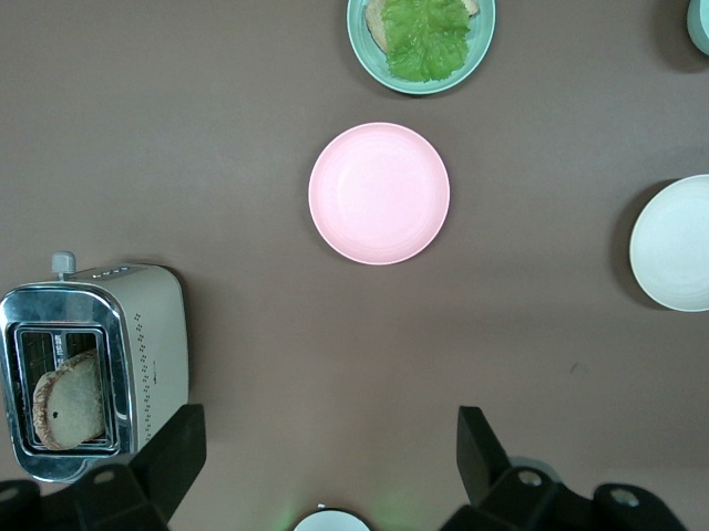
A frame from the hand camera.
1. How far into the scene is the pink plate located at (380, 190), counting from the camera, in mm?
631 millimeters
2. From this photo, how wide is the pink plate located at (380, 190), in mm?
202 millimeters
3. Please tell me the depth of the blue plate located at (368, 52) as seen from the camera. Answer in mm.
592 millimeters
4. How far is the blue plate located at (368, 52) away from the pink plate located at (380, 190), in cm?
19.0 centimeters
